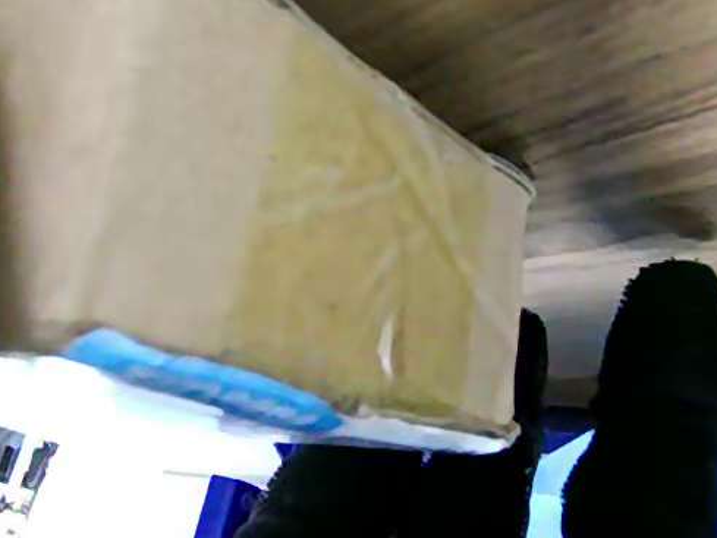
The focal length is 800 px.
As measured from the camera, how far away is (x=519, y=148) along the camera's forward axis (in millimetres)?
123

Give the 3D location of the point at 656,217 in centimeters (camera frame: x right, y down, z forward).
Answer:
(5.0, -0.9, 13.2)

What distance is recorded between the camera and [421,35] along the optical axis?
0.104 m

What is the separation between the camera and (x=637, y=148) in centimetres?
11.5

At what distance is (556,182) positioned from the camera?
0.425 feet

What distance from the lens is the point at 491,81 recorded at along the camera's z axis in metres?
0.109

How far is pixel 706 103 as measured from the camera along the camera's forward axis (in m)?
0.102

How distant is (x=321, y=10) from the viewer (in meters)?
0.104

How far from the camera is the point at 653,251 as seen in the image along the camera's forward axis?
5.64 inches

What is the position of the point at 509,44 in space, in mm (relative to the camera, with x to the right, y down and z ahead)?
(19, -29, 101)

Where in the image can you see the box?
(211, 207)
